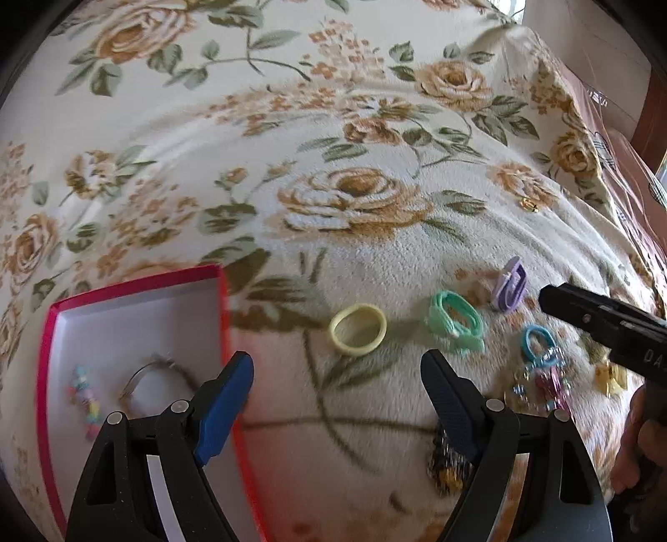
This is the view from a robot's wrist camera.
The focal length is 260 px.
* **point (171,334) distance from lens:** 17cm
* **range point (152,392) to point (450,296):** 25cm
* **sensor-to-point (402,203) distance:** 26cm
* **dist point (402,203) to point (428,123):** 25cm
* **3D distance between point (171,334) and point (499,344):** 26cm
* **camera depth of point (499,344):** 18cm
* **point (428,123) vs point (450,296) farther:** point (428,123)
* **deeper of point (152,392) and point (208,179):** point (208,179)
